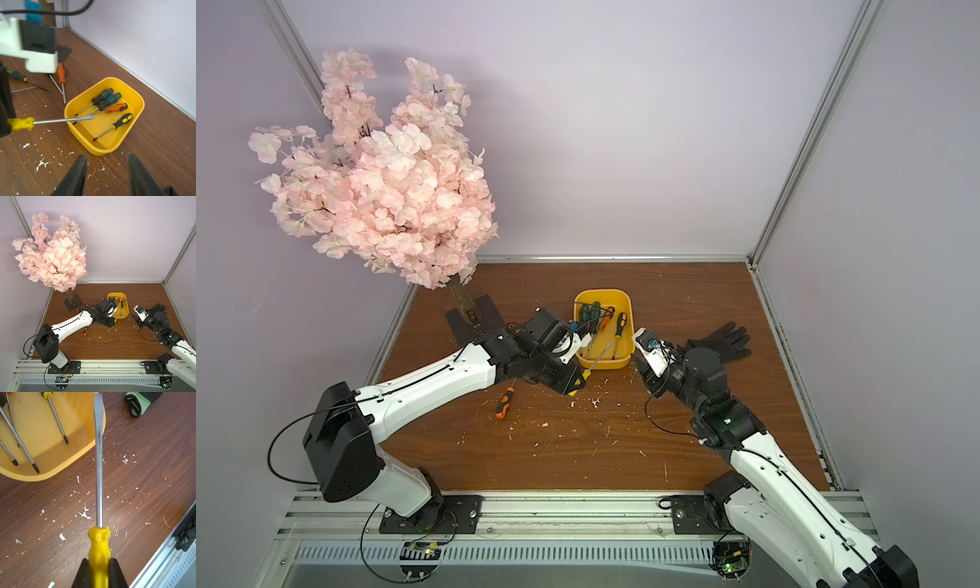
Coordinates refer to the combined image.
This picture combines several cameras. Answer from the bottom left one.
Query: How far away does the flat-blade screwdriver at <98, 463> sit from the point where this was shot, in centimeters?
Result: I'd estimate 8.1 centimeters.
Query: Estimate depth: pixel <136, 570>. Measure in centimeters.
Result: About 25.5 centimeters.
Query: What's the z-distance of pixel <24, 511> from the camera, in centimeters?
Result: I'd say 18.1 centimeters.
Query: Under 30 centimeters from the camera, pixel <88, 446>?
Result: Yep
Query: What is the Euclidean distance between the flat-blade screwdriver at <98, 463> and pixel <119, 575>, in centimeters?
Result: Close to 7.0 centimeters.
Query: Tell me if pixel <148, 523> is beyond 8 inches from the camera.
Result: Yep
